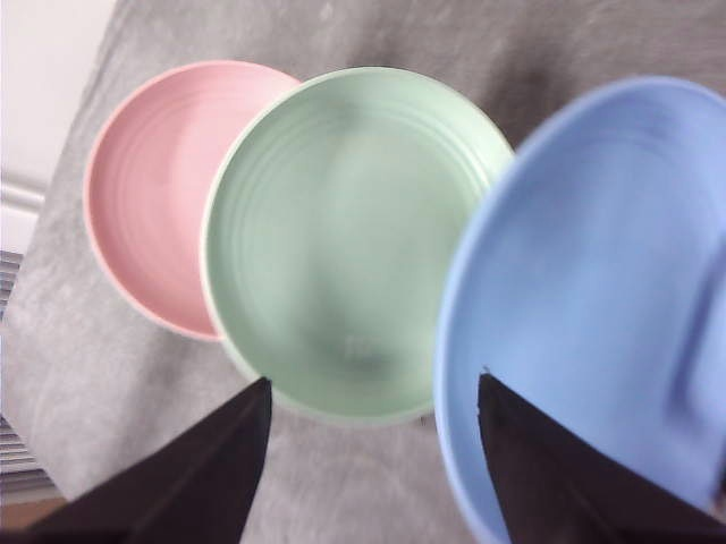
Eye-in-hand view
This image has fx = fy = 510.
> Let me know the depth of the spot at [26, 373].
About 675 mm.
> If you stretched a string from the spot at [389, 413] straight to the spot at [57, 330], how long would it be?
About 539 mm apart.
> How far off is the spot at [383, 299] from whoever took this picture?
Around 330 mm.
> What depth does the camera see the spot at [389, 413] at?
Close to 300 mm.
